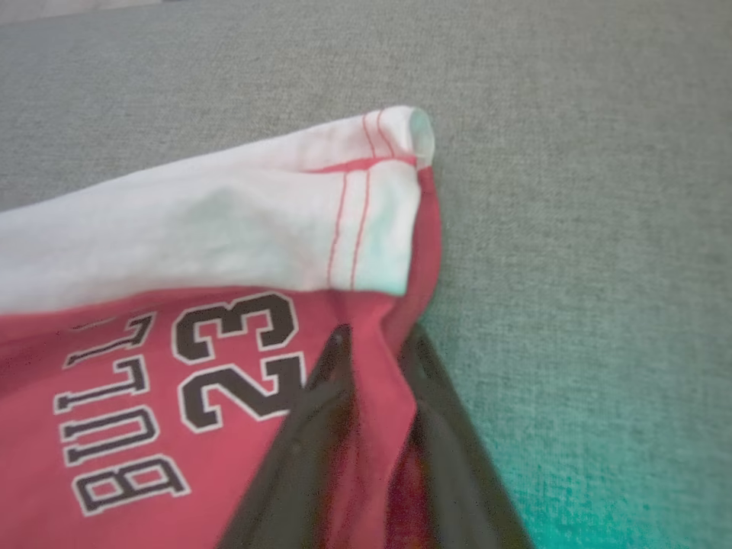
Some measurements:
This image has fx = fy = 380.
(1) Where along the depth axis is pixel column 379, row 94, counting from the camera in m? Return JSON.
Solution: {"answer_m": 0.138}
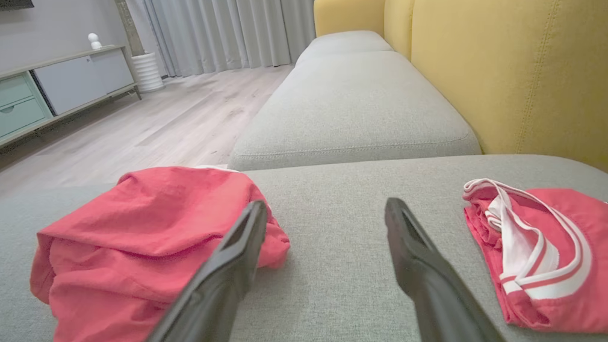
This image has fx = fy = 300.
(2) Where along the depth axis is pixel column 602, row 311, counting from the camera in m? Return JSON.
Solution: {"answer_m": 0.179}
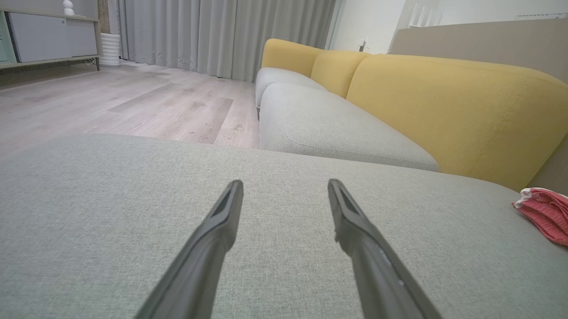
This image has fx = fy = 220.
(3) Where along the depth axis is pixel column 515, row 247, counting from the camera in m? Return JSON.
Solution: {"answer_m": 0.281}
